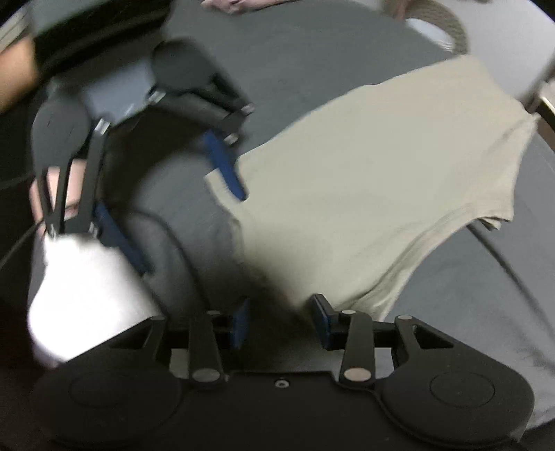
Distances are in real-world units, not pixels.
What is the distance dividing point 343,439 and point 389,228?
0.16 meters

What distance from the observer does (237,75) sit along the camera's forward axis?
0.23 m

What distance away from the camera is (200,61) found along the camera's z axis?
13.5 cm

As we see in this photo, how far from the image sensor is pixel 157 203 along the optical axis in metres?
0.20

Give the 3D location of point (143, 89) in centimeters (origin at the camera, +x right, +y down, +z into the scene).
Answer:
(-8.7, -9.4, 12.1)

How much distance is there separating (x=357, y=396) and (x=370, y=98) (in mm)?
258

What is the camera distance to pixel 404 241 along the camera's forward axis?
17.5 centimetres

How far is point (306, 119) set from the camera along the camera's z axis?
20.9 cm

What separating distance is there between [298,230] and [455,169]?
162 millimetres

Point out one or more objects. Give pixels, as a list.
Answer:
- woven basket (437, 20)

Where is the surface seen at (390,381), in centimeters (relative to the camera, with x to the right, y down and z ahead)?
(2.5, 3.3, 5.1)

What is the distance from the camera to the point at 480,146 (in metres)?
0.20

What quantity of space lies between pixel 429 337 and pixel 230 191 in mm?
163

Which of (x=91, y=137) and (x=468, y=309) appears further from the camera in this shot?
(x=468, y=309)

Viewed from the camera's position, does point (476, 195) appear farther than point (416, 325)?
Yes

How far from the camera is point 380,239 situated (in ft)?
0.56

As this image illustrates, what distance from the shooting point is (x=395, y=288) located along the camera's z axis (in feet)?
0.52

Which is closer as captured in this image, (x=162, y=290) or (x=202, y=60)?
(x=202, y=60)
